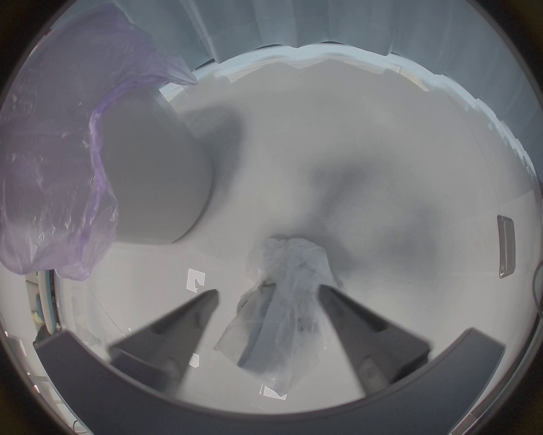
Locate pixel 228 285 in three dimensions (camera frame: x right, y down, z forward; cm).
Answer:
(-5.0, 8.0, 16.0)

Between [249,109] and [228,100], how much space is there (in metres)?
0.081

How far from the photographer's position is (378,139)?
15.9 cm

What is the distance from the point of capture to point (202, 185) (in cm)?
17.7

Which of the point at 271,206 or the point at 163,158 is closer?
the point at 163,158

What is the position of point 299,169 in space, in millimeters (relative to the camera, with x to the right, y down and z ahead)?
(35, -61, 177)

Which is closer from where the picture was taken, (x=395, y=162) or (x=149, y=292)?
(x=395, y=162)

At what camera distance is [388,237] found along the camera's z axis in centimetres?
13.1

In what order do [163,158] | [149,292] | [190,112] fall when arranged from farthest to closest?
[190,112], [149,292], [163,158]

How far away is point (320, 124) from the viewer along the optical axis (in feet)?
0.614

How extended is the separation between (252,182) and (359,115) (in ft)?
0.639

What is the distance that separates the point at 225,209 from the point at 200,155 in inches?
3.08

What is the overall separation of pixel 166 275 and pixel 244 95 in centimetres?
36.4

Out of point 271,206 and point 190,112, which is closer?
point 271,206

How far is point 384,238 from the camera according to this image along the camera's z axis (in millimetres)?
132

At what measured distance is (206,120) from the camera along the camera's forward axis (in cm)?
25.7

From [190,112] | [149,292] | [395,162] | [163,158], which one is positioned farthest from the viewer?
[190,112]

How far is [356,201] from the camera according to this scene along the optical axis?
150 millimetres

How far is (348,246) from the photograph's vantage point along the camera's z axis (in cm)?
14.1

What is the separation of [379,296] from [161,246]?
0.306 metres

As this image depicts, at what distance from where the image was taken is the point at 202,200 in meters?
0.182

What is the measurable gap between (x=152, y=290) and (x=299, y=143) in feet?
1.077

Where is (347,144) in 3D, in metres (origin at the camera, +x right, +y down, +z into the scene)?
(0.102, -0.098, 0.169)
